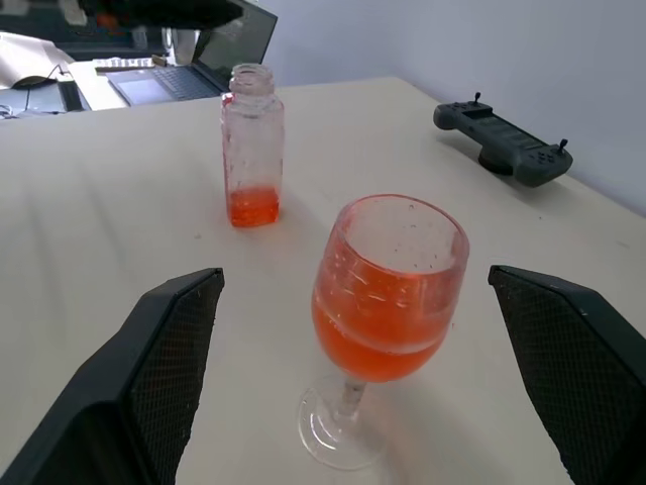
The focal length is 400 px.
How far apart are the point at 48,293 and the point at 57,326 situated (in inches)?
1.63

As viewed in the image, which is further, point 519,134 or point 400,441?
point 519,134

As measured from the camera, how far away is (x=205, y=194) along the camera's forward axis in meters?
0.474

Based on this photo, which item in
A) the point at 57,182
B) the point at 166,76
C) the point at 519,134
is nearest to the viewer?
the point at 57,182

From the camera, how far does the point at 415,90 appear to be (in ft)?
2.775

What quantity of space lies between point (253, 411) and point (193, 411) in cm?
21.7

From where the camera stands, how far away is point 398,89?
0.836m

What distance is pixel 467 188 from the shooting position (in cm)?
55.7

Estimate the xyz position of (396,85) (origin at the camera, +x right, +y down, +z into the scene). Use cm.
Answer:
(16.9, -34.0, 85.8)

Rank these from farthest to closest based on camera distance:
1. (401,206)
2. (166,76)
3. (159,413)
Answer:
1. (166,76)
2. (401,206)
3. (159,413)

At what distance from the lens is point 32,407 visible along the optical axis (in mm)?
266

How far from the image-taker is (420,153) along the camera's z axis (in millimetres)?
623

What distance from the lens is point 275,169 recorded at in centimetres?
41.2

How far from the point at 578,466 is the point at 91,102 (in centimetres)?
114.7

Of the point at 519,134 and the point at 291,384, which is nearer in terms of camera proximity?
the point at 291,384

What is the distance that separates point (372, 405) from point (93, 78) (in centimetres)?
118.0

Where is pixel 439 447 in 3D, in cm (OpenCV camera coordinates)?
(8.4, 14.2, 27.4)

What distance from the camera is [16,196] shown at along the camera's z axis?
16.97 inches

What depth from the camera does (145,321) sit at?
7.0 centimetres

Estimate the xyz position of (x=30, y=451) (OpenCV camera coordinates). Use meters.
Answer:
(-0.038, 0.028, 0.052)

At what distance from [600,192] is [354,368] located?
590mm
